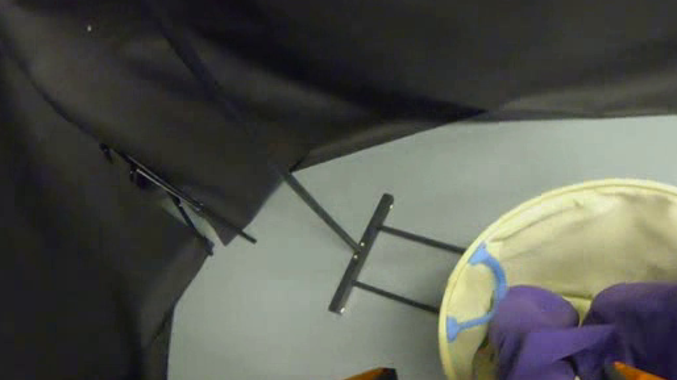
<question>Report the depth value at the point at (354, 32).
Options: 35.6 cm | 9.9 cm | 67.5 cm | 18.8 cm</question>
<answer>67.5 cm</answer>
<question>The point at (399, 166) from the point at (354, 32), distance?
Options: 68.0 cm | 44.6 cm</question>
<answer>44.6 cm</answer>
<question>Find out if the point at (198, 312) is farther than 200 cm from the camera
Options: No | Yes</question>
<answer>No</answer>
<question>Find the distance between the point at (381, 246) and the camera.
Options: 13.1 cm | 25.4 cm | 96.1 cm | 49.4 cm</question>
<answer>96.1 cm</answer>
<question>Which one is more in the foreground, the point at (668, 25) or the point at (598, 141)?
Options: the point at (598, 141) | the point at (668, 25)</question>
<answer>the point at (668, 25)</answer>
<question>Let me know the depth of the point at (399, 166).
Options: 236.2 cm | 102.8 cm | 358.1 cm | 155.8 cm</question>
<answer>102.8 cm</answer>
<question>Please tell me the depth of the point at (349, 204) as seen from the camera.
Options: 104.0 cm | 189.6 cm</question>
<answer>104.0 cm</answer>
